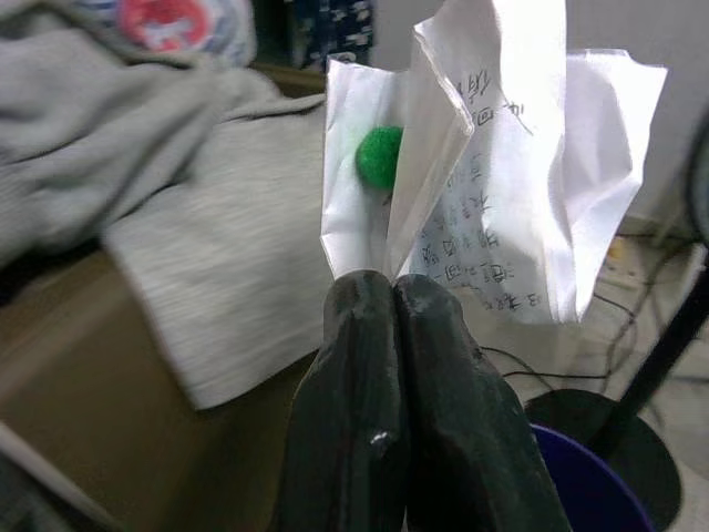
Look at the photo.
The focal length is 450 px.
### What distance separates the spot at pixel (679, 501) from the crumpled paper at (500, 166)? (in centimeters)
~100.3 centimetres

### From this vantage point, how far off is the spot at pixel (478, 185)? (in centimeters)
~10.4 centimetres

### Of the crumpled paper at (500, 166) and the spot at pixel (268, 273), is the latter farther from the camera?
yes

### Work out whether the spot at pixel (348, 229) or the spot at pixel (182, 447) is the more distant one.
the spot at pixel (182, 447)

